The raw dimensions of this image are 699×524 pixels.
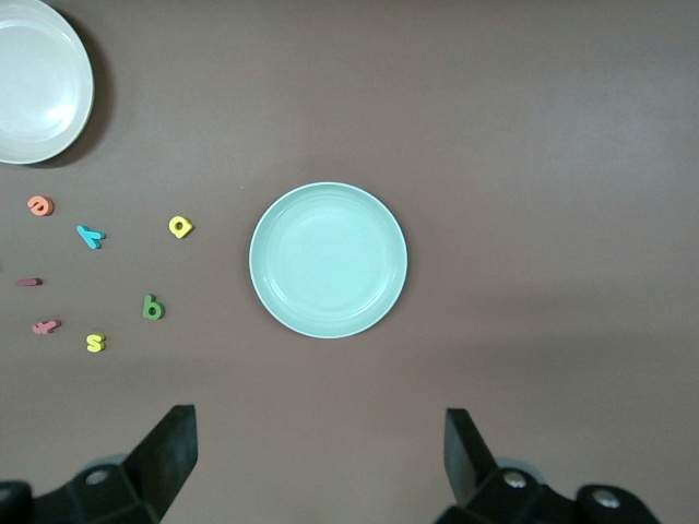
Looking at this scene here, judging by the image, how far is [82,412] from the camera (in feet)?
1.957

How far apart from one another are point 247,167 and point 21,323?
385 millimetres

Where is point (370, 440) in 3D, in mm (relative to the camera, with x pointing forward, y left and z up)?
(593, -26, -249)

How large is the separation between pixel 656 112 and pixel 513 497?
599mm

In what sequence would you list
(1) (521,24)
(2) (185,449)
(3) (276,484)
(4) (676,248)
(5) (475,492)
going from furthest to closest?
(3) (276,484) > (4) (676,248) > (1) (521,24) > (2) (185,449) > (5) (475,492)

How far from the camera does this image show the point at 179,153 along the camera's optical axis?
1.779 feet

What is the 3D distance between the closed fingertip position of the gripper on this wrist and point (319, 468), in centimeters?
49.7

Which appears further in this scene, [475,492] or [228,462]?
[228,462]

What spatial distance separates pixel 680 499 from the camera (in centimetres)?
59.4

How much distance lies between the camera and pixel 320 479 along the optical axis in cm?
60.3

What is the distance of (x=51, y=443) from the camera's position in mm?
604

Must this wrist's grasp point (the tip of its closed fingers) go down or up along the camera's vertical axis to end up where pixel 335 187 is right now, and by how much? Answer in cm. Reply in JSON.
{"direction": "up", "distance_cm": 15.4}

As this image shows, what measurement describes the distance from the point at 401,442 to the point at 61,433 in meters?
0.487

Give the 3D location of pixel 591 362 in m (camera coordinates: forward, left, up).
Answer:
(0.570, -0.325, -0.135)

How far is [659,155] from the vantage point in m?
0.531

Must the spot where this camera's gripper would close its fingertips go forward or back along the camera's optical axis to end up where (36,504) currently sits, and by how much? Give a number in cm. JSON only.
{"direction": "back", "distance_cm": 6.1}

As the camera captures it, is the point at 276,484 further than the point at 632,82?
Yes

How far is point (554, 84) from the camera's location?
0.522 meters

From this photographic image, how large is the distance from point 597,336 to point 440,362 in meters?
0.214

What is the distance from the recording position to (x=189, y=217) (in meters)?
0.554

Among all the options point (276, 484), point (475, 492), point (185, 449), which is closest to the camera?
point (475, 492)

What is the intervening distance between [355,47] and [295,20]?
0.266 feet

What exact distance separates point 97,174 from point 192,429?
0.518 metres

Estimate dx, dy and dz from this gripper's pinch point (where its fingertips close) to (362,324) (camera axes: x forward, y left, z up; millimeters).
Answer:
(386, -23, -20)

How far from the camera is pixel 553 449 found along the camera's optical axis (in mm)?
588

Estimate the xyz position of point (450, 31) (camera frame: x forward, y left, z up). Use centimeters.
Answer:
(51.6, -12.1, 28.6)

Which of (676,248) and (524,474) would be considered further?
(676,248)
